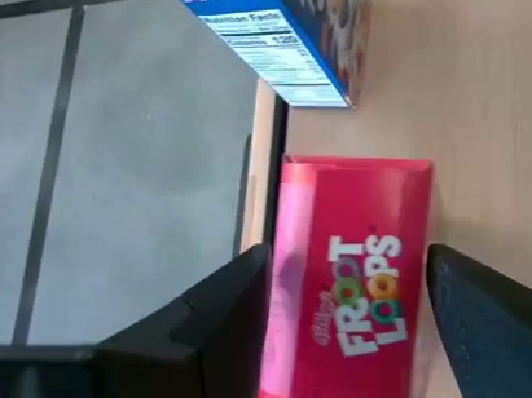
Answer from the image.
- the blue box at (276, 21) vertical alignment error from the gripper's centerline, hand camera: 0.062 meters up.
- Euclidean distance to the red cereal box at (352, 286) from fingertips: 0.009 meters.
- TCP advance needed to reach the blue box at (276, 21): 0.070 meters.
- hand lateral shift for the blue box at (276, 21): 0.026 meters left.
